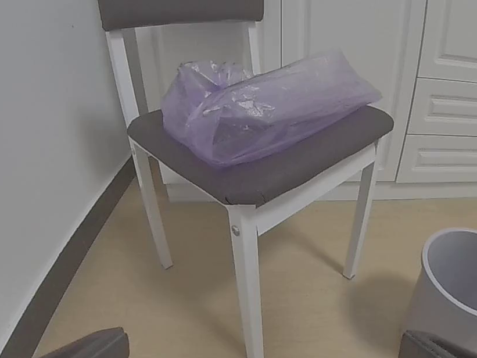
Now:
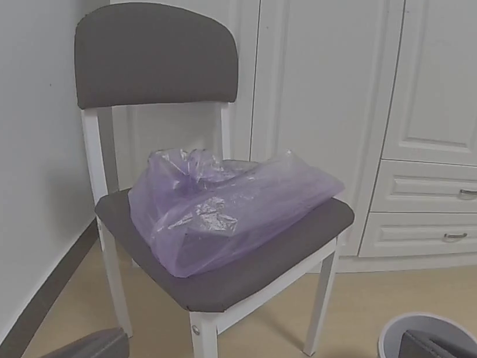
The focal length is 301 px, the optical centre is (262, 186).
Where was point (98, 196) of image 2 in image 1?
[130, 119]
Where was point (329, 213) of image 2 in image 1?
[369, 118]
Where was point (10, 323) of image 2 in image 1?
[50, 261]
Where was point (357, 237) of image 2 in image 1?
[394, 160]
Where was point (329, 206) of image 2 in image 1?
[367, 112]
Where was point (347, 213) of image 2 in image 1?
[386, 120]
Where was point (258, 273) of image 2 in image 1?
[299, 166]
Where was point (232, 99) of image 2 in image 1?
[259, 17]
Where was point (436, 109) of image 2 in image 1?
[473, 25]
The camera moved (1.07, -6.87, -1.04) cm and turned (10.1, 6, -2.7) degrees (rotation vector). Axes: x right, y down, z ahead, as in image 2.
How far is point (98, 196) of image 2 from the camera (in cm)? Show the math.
In image 1: (130, 119)
Lens distortion: too large to triangulate
Depth by eye ≈ 55.7 cm
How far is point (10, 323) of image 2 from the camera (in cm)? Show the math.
In image 1: (50, 261)
Lens distortion: too large to triangulate
Depth by eye ≈ 57.8 cm
